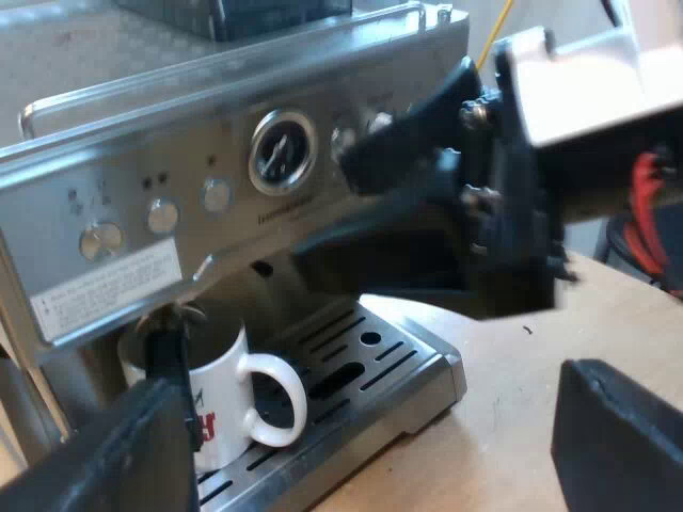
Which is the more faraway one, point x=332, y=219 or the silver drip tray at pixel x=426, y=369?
silver drip tray at pixel x=426, y=369
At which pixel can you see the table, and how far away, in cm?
x=513, y=416, 56 cm
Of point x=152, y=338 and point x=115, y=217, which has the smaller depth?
point x=115, y=217
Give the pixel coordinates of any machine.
x=128, y=181
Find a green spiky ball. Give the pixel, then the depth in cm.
not visible
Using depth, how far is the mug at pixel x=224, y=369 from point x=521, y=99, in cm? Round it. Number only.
27
